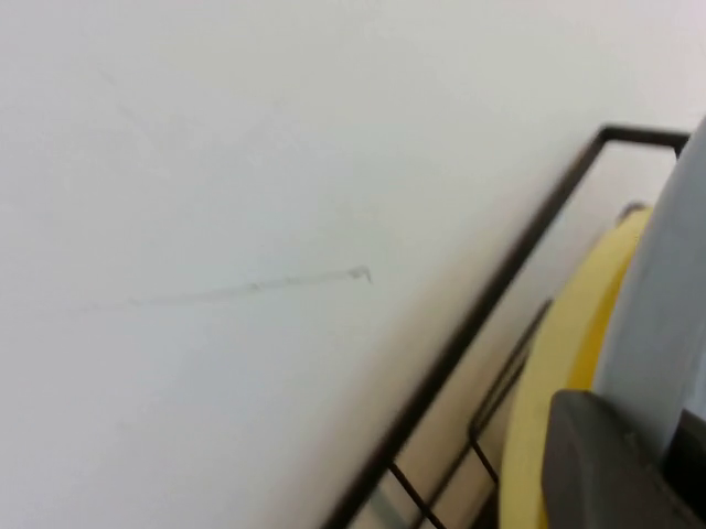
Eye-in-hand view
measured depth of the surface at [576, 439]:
9.7 cm.
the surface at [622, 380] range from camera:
10.2 cm.
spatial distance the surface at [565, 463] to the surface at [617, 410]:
1.1 cm.
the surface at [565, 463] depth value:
10.3 cm.
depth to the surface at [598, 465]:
8.8 cm.
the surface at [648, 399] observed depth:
10.0 cm.
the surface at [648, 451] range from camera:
9.8 cm.
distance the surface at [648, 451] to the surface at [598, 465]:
1.5 cm.
